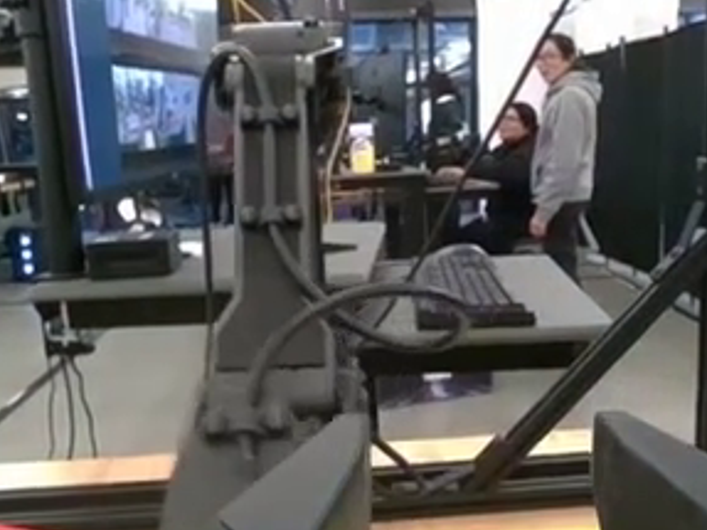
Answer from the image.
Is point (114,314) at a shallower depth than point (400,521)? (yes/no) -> No
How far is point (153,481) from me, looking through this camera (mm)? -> 742 millimetres
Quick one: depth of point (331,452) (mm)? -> 91 millimetres
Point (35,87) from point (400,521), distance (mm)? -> 721 millimetres
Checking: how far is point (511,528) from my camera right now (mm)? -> 643 millimetres
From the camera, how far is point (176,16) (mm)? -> 1381 millimetres
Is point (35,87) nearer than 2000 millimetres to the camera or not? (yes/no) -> Yes
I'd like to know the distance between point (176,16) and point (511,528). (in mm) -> 1064 millimetres
